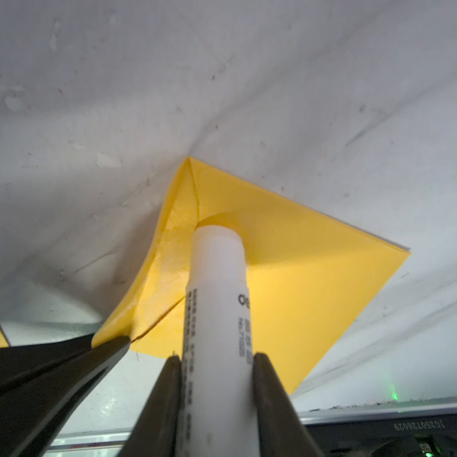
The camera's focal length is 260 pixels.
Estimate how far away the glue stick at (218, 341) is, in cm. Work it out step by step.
Actual span ≈ 2.3 cm
Endpoints: (183, 341), (251, 341)
Span in pixels = 251 - 183 = 68 px
Depth = focal length · actual span / span in pixels = 260 · 2.3 / 68 = 8.8 cm
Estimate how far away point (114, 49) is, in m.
0.09
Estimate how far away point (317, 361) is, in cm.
15.7
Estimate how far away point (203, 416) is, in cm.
6.7
